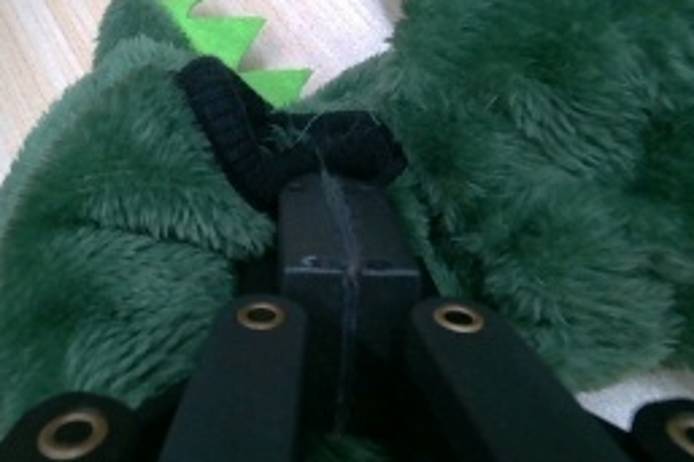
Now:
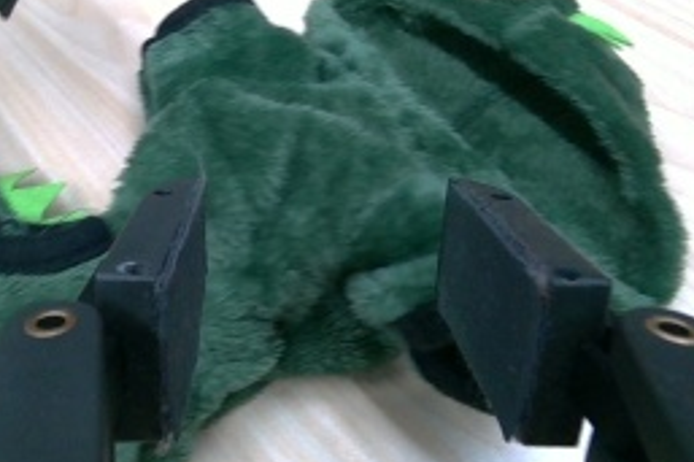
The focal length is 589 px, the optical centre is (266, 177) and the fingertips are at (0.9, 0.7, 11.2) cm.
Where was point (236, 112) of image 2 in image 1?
out of view
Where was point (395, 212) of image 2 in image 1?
out of view
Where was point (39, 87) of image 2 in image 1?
out of view
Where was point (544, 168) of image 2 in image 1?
out of view
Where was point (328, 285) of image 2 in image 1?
out of view
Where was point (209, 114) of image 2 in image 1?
out of view
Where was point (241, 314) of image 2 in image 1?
[634, 266]
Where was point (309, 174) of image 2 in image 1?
out of view
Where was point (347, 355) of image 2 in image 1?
out of view
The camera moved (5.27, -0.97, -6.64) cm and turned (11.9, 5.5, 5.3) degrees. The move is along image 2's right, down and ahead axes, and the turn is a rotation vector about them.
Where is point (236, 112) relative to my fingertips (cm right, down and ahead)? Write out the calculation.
Match in image 1: out of view, so can't triangulate
Depth by eye: about 16.9 cm
Right of the camera = (x - centre x) * depth / focal length = (236 - 266) * 16.9 / 589 = -0.9 cm
Down from the camera = (y - centre y) * depth / focal length = (112 - 177) * 16.9 / 589 = -1.9 cm
Offset = (right, down, depth) - fingertips = (-0.9, -1.9, 16.9) - (0.9, 0.7, 11.2) = (-1.8, -2.6, 5.7) cm
Would the fingertips close on that exact spot? no
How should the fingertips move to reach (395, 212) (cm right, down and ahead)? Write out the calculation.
Match in image 1: out of view, so can't triangulate
Depth by eye: about 13.8 cm
Right of the camera = (x - centre x) * depth / focal length = (395 - 266) * 13.8 / 589 = 3.0 cm
Down from the camera = (y - centre y) * depth / focal length = (212 - 177) * 13.8 / 589 = 0.8 cm
Offset = (right, down, depth) - fingertips = (3.0, 0.8, 13.8) - (0.9, 0.7, 11.2) = (2.1, 0.1, 2.6) cm
Would the fingertips close on that exact spot? no
